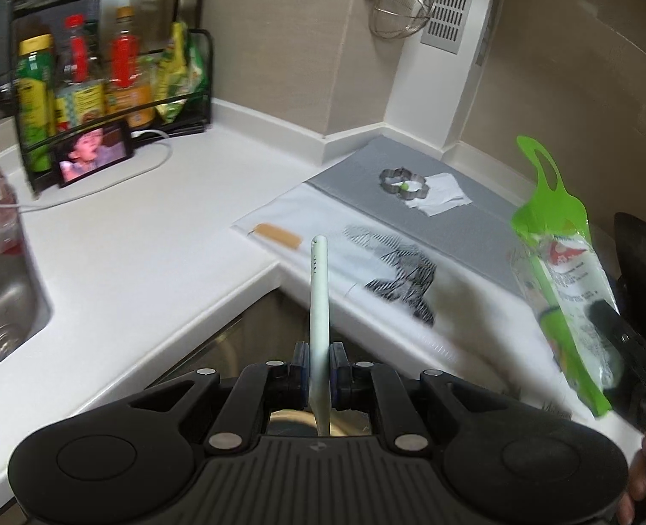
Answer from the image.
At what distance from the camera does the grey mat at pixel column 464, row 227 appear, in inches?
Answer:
Around 19.0 inches.
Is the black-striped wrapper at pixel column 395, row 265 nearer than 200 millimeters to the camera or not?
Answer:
nope
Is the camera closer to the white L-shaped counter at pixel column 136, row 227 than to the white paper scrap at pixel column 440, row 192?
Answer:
yep
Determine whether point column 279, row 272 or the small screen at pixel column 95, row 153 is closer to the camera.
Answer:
Point column 279, row 272 is closer to the camera.
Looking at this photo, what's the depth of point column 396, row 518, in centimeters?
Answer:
The depth is 3.7 centimeters.
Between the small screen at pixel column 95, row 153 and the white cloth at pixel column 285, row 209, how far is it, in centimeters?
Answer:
The distance is about 37.5 centimeters.
